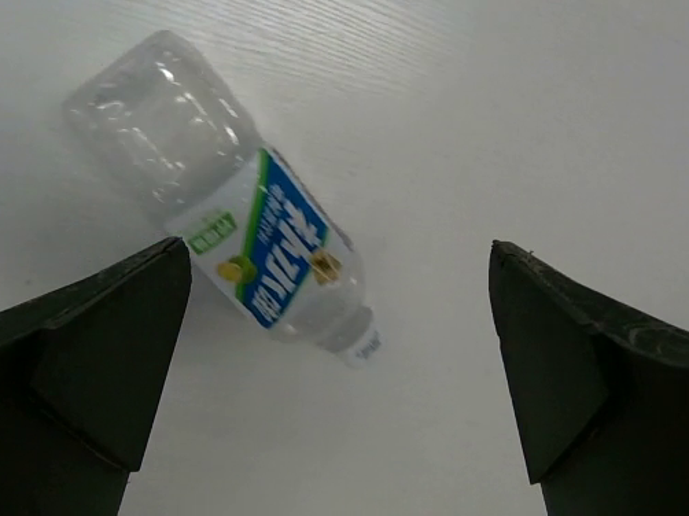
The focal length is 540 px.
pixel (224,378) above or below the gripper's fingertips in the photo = below
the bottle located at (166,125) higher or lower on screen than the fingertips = higher
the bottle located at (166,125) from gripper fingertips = 12 cm
